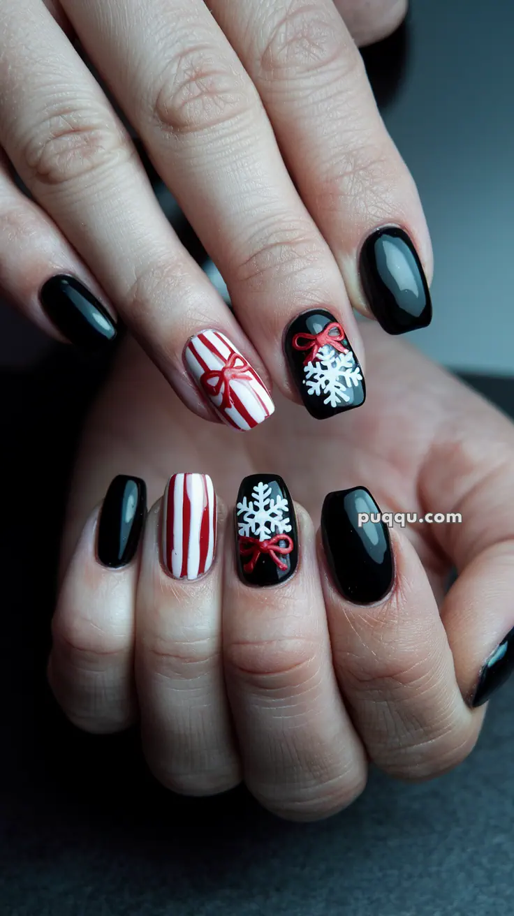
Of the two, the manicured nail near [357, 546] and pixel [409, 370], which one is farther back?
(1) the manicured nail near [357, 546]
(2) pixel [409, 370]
2
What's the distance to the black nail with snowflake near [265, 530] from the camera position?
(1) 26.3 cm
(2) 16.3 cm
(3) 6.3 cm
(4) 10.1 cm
2
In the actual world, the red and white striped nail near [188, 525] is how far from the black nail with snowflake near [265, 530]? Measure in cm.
1.2 cm.
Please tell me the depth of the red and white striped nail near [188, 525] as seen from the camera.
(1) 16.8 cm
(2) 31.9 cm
1
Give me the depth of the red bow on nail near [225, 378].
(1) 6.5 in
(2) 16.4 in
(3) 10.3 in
1
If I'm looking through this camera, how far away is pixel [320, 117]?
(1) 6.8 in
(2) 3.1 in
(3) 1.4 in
1
